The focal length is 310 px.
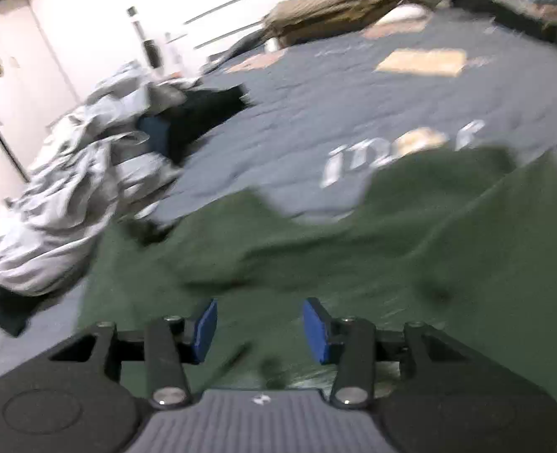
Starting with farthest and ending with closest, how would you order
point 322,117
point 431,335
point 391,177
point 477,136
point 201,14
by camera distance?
1. point 201,14
2. point 322,117
3. point 477,136
4. point 391,177
5. point 431,335

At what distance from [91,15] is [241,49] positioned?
1.19 meters

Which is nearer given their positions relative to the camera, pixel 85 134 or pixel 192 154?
pixel 85 134

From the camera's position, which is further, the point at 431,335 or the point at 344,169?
the point at 344,169

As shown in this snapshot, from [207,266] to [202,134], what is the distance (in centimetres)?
39.8

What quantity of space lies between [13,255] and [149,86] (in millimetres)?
321

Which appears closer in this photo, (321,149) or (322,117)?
(321,149)

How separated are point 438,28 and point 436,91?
0.63 m

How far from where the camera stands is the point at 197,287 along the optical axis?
234 mm

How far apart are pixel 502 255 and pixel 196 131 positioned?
53.1cm

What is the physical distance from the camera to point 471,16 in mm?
836

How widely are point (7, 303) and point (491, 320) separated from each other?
1.709 feet

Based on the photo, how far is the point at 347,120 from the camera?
415 mm

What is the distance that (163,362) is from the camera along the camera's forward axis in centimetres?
6.7

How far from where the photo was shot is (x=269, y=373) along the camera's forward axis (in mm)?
175

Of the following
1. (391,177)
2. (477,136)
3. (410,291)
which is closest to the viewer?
(410,291)

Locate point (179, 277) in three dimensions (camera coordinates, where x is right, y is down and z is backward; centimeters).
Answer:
(-8.1, 4.2, -24.1)

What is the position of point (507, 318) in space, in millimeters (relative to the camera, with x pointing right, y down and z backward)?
(135, 53, -140)

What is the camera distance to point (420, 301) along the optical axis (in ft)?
0.57

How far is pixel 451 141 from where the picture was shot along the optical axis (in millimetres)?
297

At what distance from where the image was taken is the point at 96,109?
41.4 centimetres

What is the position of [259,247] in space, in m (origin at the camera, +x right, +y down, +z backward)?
(-0.014, 0.016, -0.233)

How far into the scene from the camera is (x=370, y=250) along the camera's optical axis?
0.21m
